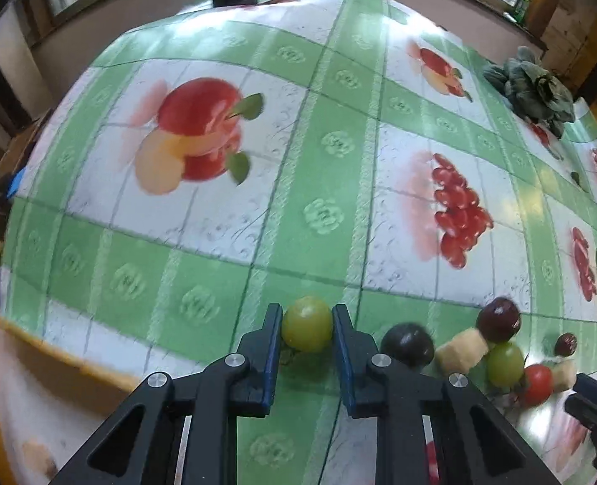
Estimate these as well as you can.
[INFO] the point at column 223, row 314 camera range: 13 centimeters
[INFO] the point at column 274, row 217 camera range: 15 centimeters
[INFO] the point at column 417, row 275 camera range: 14 centimeters
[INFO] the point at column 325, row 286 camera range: 14 centimeters
